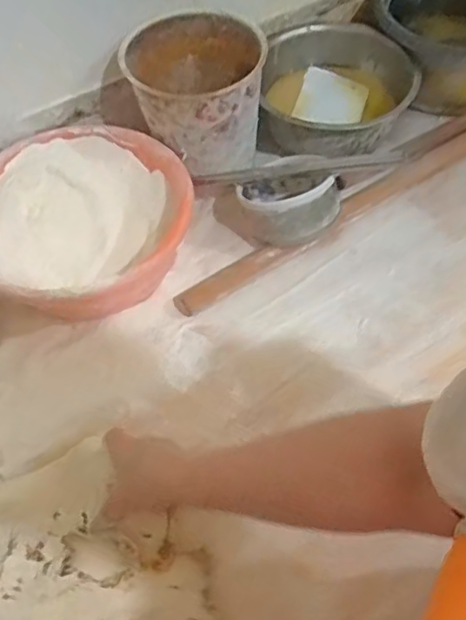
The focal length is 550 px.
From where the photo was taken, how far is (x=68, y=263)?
0.77m

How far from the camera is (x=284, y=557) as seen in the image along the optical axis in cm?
53.5

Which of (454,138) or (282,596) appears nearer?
(282,596)

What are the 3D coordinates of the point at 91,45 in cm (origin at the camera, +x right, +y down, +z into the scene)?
(-16.9, -31.6, 77.2)

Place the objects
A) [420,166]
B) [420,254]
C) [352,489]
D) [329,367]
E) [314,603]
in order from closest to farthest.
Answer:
[352,489] < [314,603] < [329,367] < [420,254] < [420,166]

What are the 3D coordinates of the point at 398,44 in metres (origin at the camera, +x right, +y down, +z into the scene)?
(0.237, -0.361, 0.834)

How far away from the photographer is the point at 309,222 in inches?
28.71

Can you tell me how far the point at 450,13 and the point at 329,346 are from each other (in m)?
0.58

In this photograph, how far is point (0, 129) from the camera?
0.79 meters

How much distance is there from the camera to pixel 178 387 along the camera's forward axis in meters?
0.69

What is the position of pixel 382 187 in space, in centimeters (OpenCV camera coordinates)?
(22.1, -17.1, 83.1)

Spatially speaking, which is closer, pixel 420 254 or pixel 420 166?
pixel 420 254

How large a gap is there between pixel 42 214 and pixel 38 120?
0.417ft

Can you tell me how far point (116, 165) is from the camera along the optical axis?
2.629 feet

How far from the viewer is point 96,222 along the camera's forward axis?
789 mm

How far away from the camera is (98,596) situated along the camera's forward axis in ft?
1.66

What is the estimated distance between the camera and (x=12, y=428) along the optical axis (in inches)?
25.90

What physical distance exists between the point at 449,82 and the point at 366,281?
0.34 metres

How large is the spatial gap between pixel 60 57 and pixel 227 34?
8.31 inches

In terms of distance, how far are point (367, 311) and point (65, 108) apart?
1.569 feet

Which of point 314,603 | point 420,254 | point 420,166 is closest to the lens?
point 314,603

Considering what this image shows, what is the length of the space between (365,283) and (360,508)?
400 millimetres

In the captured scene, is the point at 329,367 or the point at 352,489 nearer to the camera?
the point at 352,489
